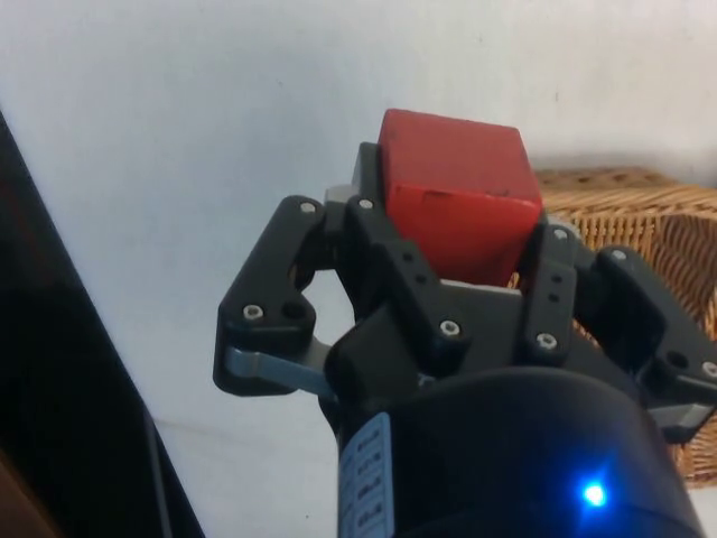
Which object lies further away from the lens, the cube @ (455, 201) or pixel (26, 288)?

Pixel (26, 288)

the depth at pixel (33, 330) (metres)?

Approximately 1.382 m

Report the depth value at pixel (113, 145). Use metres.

Approximately 0.419 m

